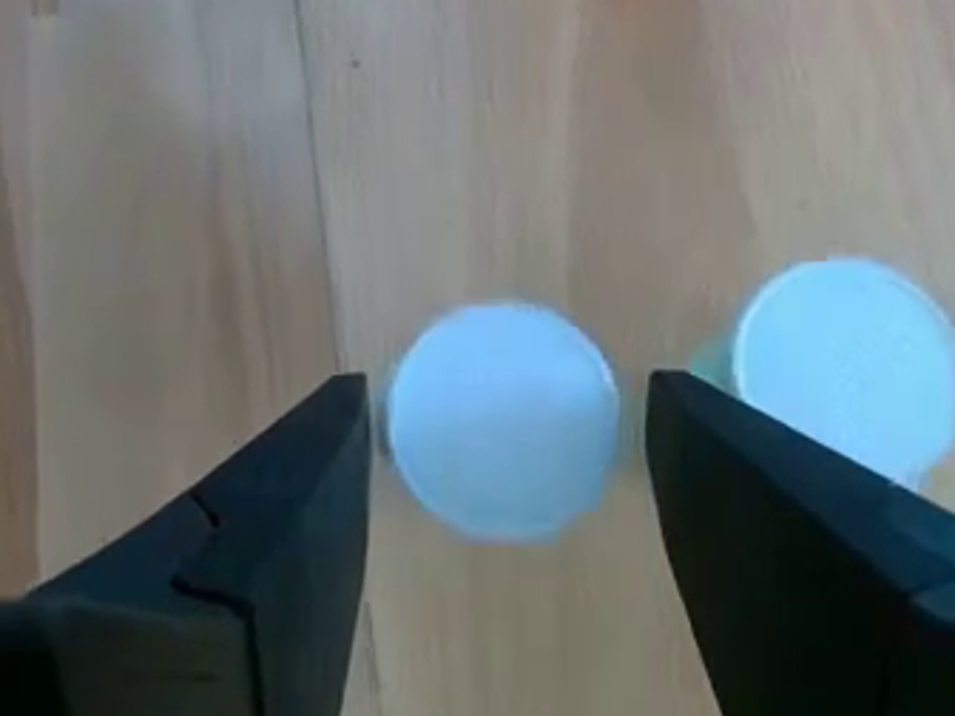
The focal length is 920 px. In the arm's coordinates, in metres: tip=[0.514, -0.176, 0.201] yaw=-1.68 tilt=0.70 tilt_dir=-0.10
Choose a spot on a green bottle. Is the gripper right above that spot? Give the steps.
Green bottle: at (501, 421)
Where the gripper would land: (523, 406)
Gap right in the image ≈ -0.004 m
Gap up in the image ≈ -0.002 m
Image right, in the arm's axes = (cos(yaw), sin(yaw)) = (cos(-1.68), sin(-1.68)) = (-0.109, -0.994)
Image up, in the arm's axes = (-sin(yaw), cos(yaw)) = (0.994, -0.109)
Move = gap right · image right + gap up · image up = -0.004 · (-0.109, -0.994) + (-0.002) · (0.994, -0.109) = (-0.002, 0.004) m
Target = tip + move = (0.514, -0.176) + (-0.002, 0.004) = (0.512, -0.172) m
Length of the move = √((-0.002)² + 0.004²) = 0.004 m
Lined up (within 0.02 m)? 0.004 < 0.02, so yes
